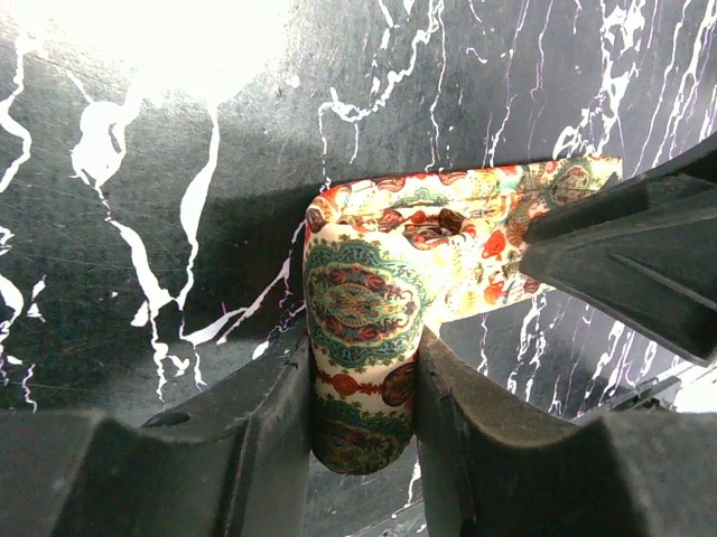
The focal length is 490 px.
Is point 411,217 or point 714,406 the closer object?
point 411,217

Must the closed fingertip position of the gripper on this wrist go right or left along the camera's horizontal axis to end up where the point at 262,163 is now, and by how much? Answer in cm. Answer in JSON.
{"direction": "left", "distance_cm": 3.1}

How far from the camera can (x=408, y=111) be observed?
179 millimetres

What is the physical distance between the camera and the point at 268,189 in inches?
6.06

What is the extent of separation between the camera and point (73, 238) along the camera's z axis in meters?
0.12

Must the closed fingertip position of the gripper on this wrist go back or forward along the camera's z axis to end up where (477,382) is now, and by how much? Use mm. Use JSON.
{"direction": "back", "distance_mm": 55}

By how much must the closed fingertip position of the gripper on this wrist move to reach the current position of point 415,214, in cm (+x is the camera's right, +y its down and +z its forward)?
(2.0, -3.9, 3.3)

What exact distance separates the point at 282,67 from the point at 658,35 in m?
0.25

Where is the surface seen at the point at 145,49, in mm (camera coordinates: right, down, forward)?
(-53, -54, 121)

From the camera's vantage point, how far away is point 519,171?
22.4cm

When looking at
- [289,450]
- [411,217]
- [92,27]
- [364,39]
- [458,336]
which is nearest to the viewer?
[289,450]

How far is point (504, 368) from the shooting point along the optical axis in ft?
0.94

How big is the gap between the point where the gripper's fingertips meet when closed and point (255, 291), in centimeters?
4.0

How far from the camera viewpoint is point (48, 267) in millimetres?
123

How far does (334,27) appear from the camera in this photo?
15.0cm

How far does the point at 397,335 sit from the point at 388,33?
0.352 feet

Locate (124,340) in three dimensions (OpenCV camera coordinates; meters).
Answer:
(-0.068, 0.021, 0.141)

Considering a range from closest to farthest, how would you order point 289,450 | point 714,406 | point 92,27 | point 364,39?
point 289,450 → point 92,27 → point 364,39 → point 714,406

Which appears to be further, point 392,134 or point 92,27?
point 392,134

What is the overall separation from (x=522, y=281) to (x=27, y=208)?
0.20 meters

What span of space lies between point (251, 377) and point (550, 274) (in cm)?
14.9

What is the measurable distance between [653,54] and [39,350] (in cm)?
33.2

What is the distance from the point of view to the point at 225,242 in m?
0.15

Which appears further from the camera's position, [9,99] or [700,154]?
[700,154]

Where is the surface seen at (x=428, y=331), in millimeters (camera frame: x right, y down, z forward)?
(19, 17, 129)

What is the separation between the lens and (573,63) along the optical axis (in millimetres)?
232

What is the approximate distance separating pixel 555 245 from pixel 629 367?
0.999 feet
